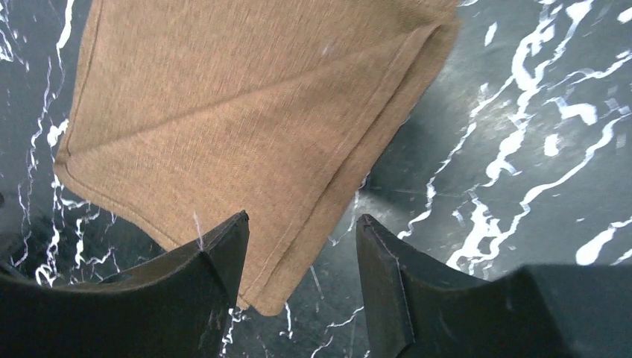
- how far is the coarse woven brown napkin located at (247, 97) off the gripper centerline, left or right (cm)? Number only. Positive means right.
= -3.7
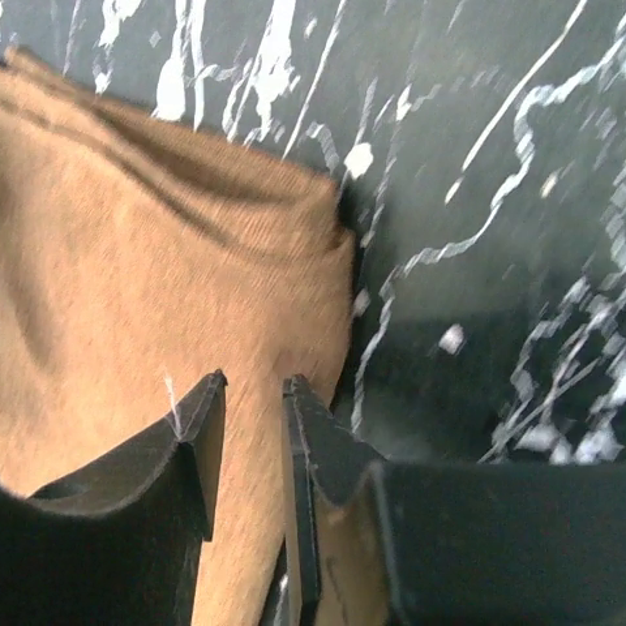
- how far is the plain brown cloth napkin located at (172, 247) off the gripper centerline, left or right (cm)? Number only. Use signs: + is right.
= -2.7
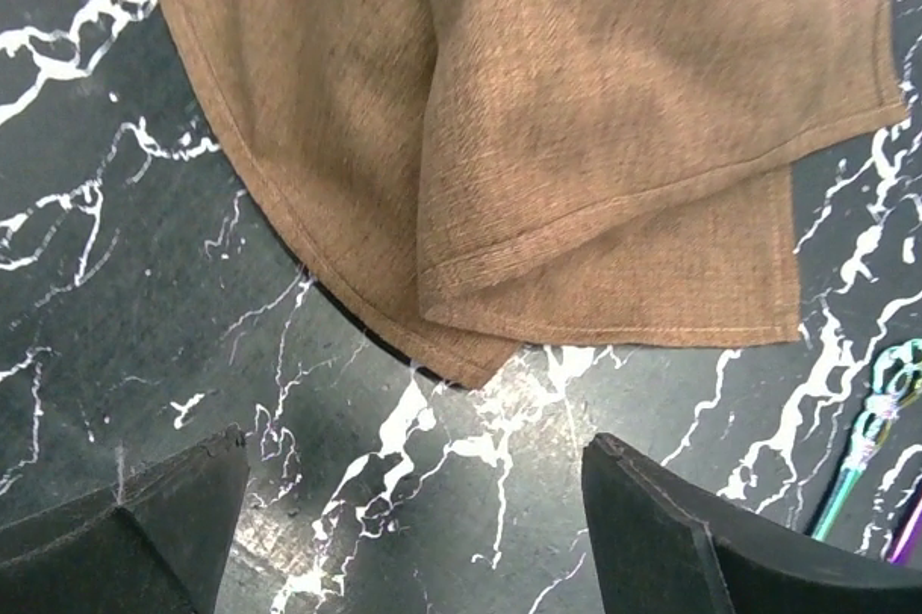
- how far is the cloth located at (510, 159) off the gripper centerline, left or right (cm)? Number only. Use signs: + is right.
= 2.7
